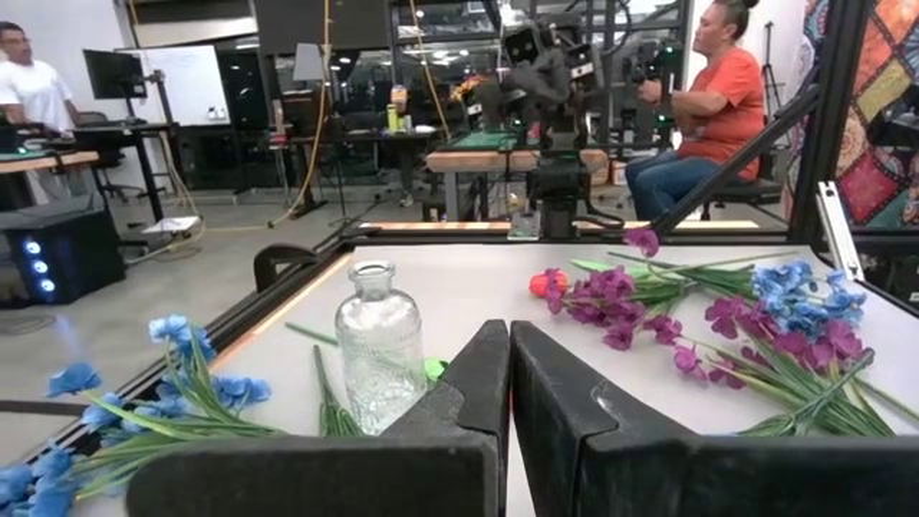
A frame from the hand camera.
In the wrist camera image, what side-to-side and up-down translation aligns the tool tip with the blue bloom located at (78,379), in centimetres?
28.4cm to the left / 13.3cm down
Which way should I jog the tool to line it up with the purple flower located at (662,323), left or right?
right
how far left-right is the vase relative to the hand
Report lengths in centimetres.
7.4cm to the left
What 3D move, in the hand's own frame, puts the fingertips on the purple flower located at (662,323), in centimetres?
18.9cm to the right / 16.2cm down / 32.4cm forward
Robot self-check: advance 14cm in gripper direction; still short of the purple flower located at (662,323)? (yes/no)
yes
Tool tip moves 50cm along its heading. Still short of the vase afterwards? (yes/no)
no
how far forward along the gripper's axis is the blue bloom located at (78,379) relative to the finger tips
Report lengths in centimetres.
18.0cm
